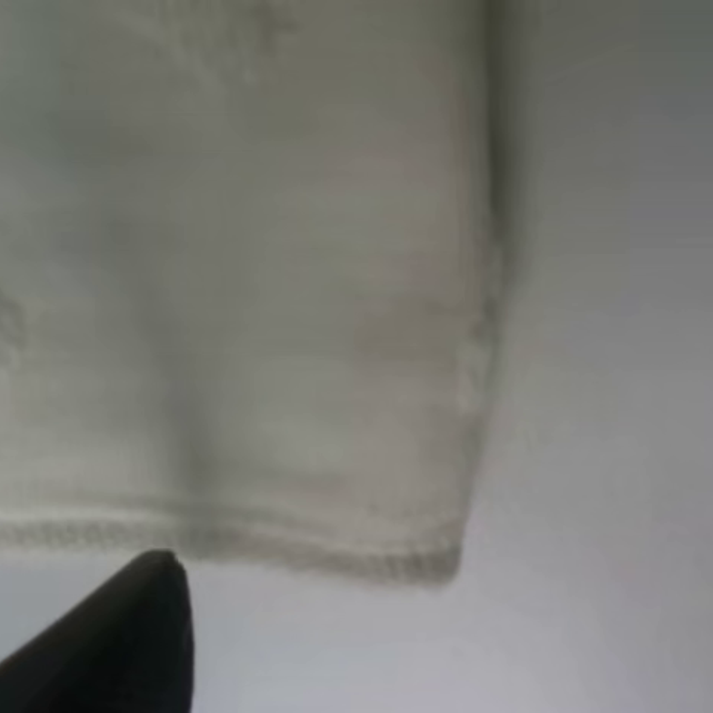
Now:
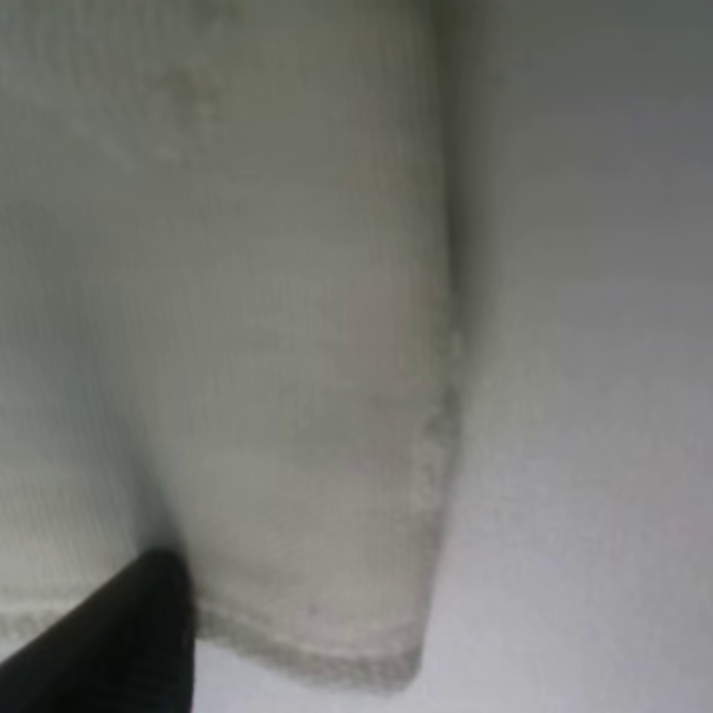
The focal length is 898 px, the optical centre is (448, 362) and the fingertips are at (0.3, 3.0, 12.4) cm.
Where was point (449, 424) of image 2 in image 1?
[490, 330]
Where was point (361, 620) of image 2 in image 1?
[415, 516]
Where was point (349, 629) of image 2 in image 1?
[404, 526]
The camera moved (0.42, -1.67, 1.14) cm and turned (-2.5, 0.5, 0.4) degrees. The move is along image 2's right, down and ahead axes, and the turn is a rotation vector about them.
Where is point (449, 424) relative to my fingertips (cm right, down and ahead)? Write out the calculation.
Match in image 1: (490, 330)
Lens distortion: small
Without the rotation = (490, 330) rotated by (2.5, -0.5, -0.4) degrees = (482, 290)
Disparity in y = 290 - 424 = -134 px
Pixels from centre = 290 - 362 = -72 px
Depth = (focal length * move down - pixels from centre * move ahead) / disparity = (898 * (-1.67) - (-72) * 1.14) / (-134) = (-1499.66 - (-82.08)) / (-134) = -1417.58 / (-134) = 10.6 cm
Right of the camera = (x - centre x) * depth / focal length = (449 - 448) * 10.6 / 898 = 0.0 cm
Down from the camera = (y - centre y) * depth / focal length = (424 - 362) * 10.6 / 898 = 0.7 cm
Offset = (right, down, depth) - fingertips = (0.0, 0.7, 10.6) - (0.3, 3.0, 12.4) = (-0.3, -2.3, -1.8) cm
Between the fingers? no
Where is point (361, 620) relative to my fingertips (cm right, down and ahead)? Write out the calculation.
Match in image 1: (415, 516)
Lens distortion: small
Without the rotation = (415, 516) rotated by (2.5, -0.5, -0.4) degrees = (408, 476)
Disparity in y = 476 - 620 = -144 px
Pixels from centre = 476 - 362 = 114 px
Depth = (focal length * move down - pixels from centre * move ahead) / disparity = (898 * (-1.67) - 114 * 1.14) / (-144) = (-1499.66 - 129.96) / (-144) = -1629.62 / (-144) = 11.3 cm
Right of the camera = (x - centre x) * depth / focal length = (361 - 448) * 11.3 / 898 = -1.1 cm
Down from the camera = (y - centre y) * depth / focal length = (620 - 362) * 11.3 / 898 = 3.2 cm
Offset = (right, down, depth) - fingertips = (-1.1, 3.2, 11.3) - (0.3, 3.0, 12.4) = (-1.4, 0.2, -1.1) cm
Between the fingers? yes
